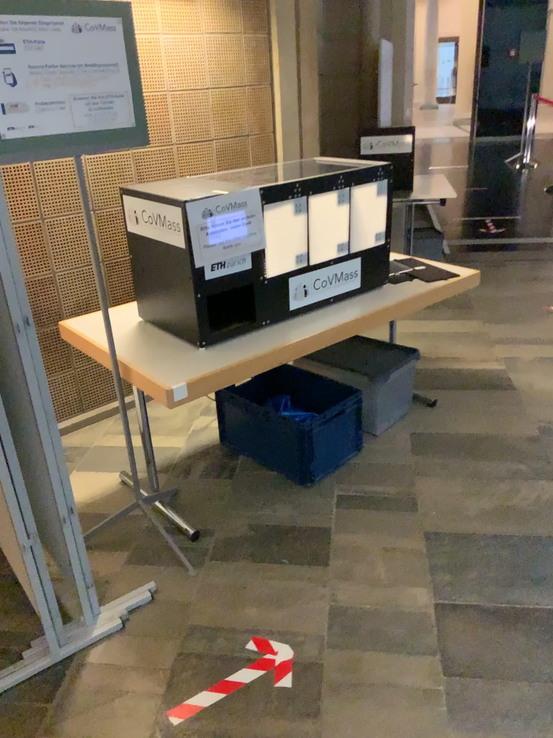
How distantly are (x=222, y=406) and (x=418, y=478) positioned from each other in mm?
942

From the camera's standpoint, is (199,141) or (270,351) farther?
(199,141)

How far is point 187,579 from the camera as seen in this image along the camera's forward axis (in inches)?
84.1

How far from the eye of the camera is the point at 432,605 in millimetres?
1967

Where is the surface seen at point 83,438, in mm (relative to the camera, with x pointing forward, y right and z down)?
(3125, -981, 395)

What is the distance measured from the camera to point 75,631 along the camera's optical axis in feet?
6.23

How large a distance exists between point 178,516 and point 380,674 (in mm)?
1019

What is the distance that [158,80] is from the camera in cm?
294

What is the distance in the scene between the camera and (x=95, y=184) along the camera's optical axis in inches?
114

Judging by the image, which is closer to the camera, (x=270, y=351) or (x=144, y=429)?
(x=270, y=351)

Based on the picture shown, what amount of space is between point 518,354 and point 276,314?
1.99 meters

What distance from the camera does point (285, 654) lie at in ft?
6.00

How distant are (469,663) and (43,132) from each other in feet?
6.37

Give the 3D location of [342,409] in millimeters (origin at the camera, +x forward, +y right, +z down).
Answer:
(2691, 297, 213)

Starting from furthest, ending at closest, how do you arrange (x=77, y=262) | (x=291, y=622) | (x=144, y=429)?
1. (x=77, y=262)
2. (x=144, y=429)
3. (x=291, y=622)

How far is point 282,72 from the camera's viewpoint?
3.47m

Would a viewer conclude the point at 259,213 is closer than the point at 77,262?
Yes

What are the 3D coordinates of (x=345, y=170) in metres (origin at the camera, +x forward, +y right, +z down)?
(2.43, 0.28, -0.76)

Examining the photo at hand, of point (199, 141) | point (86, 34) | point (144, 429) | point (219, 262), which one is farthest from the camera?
point (199, 141)

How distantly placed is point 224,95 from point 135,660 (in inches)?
108

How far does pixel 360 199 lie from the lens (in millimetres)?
2449

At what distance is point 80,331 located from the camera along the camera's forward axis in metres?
2.42

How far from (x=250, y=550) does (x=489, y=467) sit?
3.66 feet
